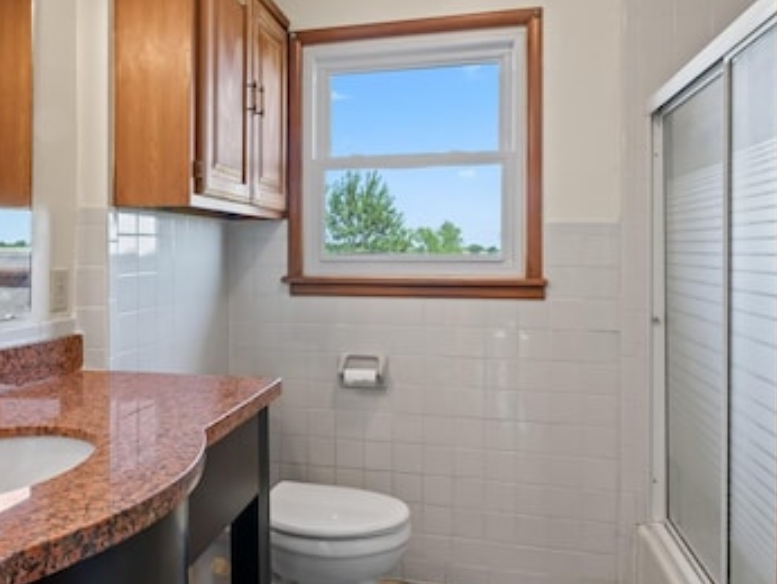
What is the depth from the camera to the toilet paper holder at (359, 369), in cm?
228.3
